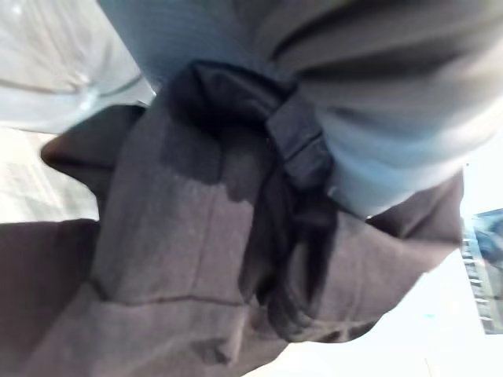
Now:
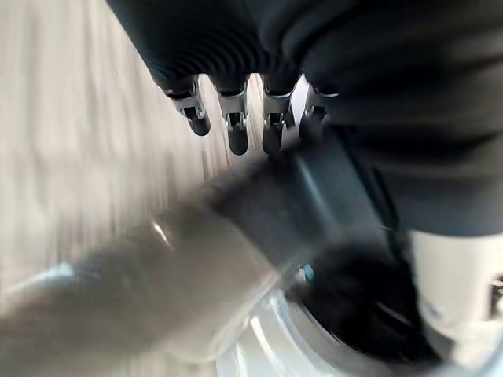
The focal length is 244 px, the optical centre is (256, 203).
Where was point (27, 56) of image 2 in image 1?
out of view
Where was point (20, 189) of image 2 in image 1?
out of view
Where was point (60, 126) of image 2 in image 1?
out of view
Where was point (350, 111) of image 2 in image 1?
on the gripper
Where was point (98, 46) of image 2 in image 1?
out of view
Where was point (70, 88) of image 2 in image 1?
out of view
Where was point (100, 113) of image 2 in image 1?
out of view
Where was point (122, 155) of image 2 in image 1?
out of view
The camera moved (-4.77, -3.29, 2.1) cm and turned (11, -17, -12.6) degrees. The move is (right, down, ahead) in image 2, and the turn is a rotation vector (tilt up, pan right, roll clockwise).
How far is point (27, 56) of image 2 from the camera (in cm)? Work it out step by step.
Match in image 1: out of view, so can't triangulate
Depth: about 47.3 cm
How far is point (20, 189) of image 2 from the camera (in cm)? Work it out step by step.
Match in image 1: out of view, so can't triangulate
Depth: about 42.8 cm
